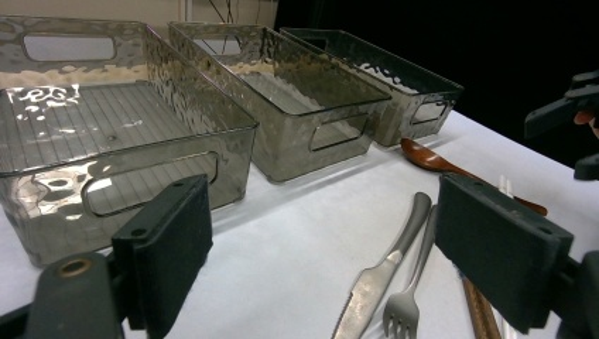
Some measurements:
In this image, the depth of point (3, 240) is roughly 196 millimetres.
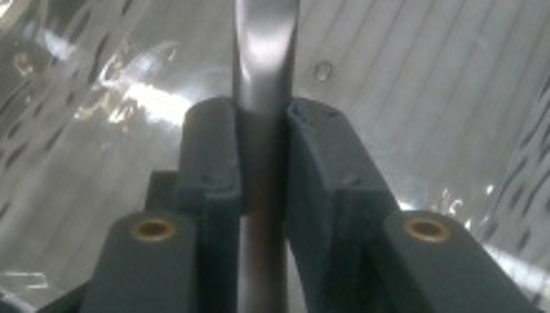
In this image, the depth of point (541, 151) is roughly 185 millimetres.
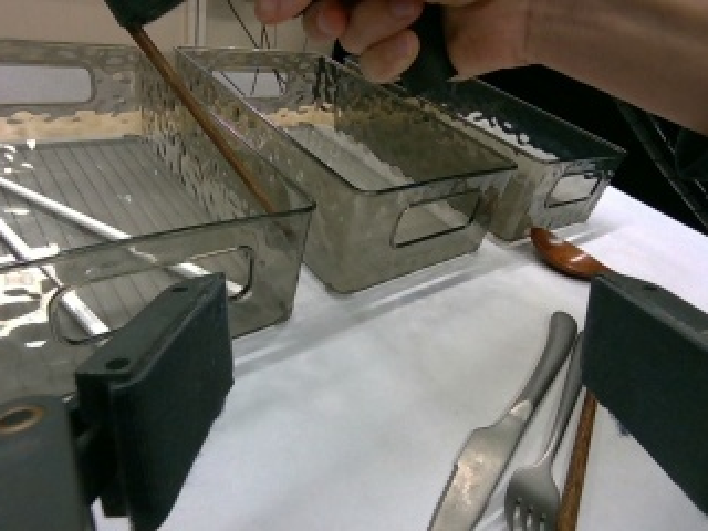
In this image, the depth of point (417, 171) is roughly 434 millimetres.
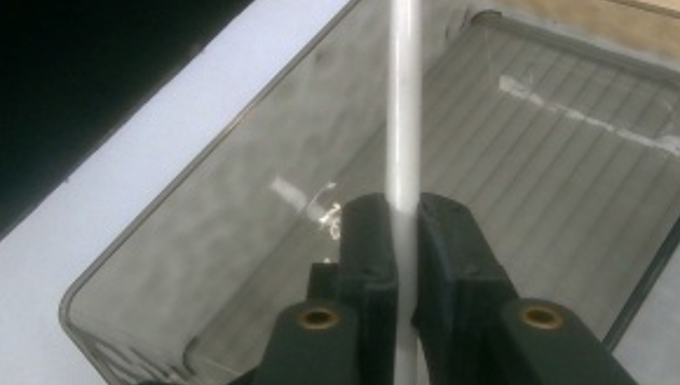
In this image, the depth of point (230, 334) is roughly 241 millimetres.
